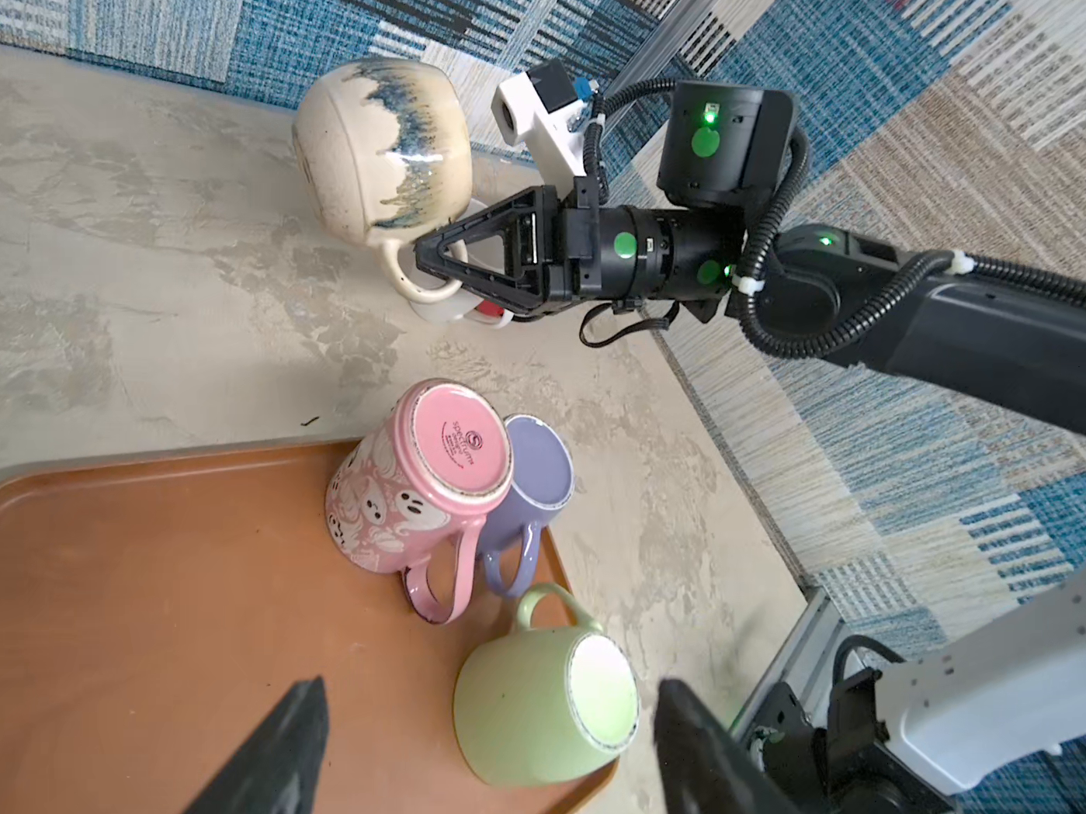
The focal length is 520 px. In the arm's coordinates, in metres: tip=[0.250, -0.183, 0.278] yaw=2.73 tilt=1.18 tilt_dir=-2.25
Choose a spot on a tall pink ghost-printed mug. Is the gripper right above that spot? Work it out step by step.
Tall pink ghost-printed mug: pixel (420, 483)
Spot straight below the gripper: (211, 736)
Error right in the picture ~ 0.058 m
Error up in the picture ~ 0.106 m
Picture right, in the arm's axes = (cos(yaw), sin(yaw)) = (cos(2.73), sin(2.73)) = (-0.916, 0.400)
Picture up, in the arm's axes = (-sin(yaw), cos(yaw)) = (-0.400, -0.916)
Move = error right * picture right + error up * picture up = 0.058 * (-0.916, 0.400) + 0.106 * (-0.400, -0.916) = (-0.096, -0.074) m
Goal = tip + move = (0.250, -0.183) + (-0.096, -0.074) = (0.154, -0.257) m
Length of the move = sqrt((-0.096)**2 + (-0.074)**2) = 0.121 m
Lined up (within 0.02 m)? 0.121 >= 0.02, so no
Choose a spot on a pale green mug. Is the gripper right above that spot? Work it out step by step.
Pale green mug: pixel (544, 694)
Spot straight below the gripper: (211, 736)
Error right in the picture ~ 0.157 m
Error up in the picture ~ 0.018 m
Picture right, in the arm's axes = (cos(yaw), sin(yaw)) = (cos(2.73), sin(2.73)) = (-0.916, 0.400)
Picture up, in the arm's axes = (-sin(yaw), cos(yaw)) = (-0.400, -0.916)
Move = error right * picture right + error up * picture up = 0.157 * (-0.916, 0.400) + 0.018 * (-0.400, -0.916) = (-0.151, 0.046) m
Goal = tip + move = (0.250, -0.183) + (-0.151, 0.046) = (0.099, -0.137) m
Length of the move = sqrt((-0.151)**2 + 0.046**2) = 0.158 m
Lined up (within 0.02 m)? 0.158 >= 0.02, so no
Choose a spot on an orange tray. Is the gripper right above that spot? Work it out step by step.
Orange tray: pixel (150, 590)
Spot straight below the gripper: (211, 736)
Error right in the picture ~ -0.049 m
Error up in the picture ~ 0.063 m
Picture right, in the arm's axes = (cos(yaw), sin(yaw)) = (cos(2.73), sin(2.73)) = (-0.916, 0.400)
Picture up, in the arm's axes = (-sin(yaw), cos(yaw)) = (-0.400, -0.916)
Move = error right * picture right + error up * picture up = -0.049 * (-0.916, 0.400) + 0.063 * (-0.400, -0.916) = (0.020, -0.077) m
Goal = tip + move = (0.250, -0.183) + (0.020, -0.077) = (0.270, -0.260) m
Length of the move = sqrt(0.020**2 + (-0.077)**2) = 0.080 m
Lined up (within 0.02 m)? 0.080 >= 0.02, so no
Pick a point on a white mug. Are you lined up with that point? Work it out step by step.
White mug: pixel (378, 125)
Spot straight below the gripper: (211, 736)
Error right in the picture ~ -0.021 m (as if seen from straight overhead; perspective puts the point's pixel right of the landing spot)
Error up in the picture ~ 0.244 m
Picture right, in the arm's axes = (cos(yaw), sin(yaw)) = (cos(2.73), sin(2.73)) = (-0.916, 0.400)
Picture up, in the arm's axes = (-sin(yaw), cos(yaw)) = (-0.400, -0.916)
Move = error right * picture right + error up * picture up = -0.021 * (-0.916, 0.400) + 0.244 * (-0.400, -0.916) = (-0.078, -0.232) m
Goal = tip + move = (0.250, -0.183) + (-0.078, -0.232) = (0.172, -0.415) m
Length of the move = sqrt((-0.078)**2 + (-0.232)**2) = 0.245 m
Lined up (within 0.02 m)? 0.245 >= 0.02, so no
